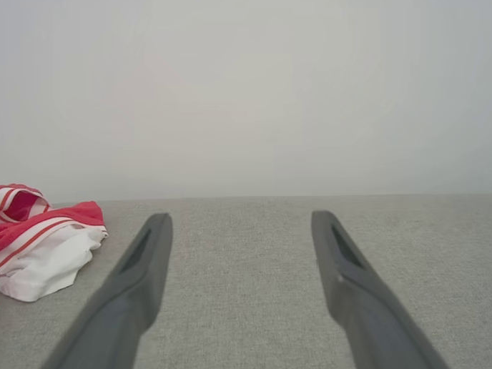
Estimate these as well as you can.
- Jaw opening for the white sleeve at x=37, y=272? Answer in cm.
- Approx. 5.1 cm
